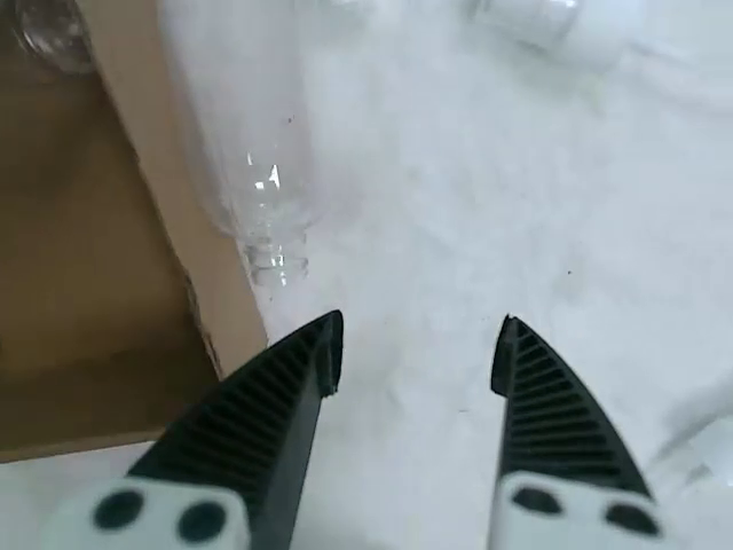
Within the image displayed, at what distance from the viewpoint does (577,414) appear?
9.6 cm

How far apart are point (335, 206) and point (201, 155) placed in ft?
0.16

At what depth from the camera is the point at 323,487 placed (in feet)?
0.75

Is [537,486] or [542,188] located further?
[542,188]

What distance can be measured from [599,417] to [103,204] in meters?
0.17

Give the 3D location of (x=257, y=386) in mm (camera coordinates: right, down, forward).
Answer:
(-21, 24, 106)

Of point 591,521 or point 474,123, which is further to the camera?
point 474,123

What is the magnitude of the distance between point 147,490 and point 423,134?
134mm

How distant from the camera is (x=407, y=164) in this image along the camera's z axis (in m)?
0.18

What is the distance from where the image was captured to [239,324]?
178mm

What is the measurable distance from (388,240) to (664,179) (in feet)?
0.31

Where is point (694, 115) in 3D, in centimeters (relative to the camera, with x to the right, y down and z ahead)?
(10.6, -4.8, 16.5)

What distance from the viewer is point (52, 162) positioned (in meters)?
0.18

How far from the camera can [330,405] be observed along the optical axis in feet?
0.70

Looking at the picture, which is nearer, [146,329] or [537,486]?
[537,486]

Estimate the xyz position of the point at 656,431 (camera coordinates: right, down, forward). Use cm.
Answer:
(11.7, 6.4, 20.5)

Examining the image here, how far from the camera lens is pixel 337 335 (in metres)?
0.13

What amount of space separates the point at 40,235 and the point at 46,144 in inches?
1.37

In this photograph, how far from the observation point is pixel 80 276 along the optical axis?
19.9cm

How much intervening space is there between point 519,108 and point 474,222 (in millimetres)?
40

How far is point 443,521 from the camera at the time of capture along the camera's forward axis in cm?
22.9
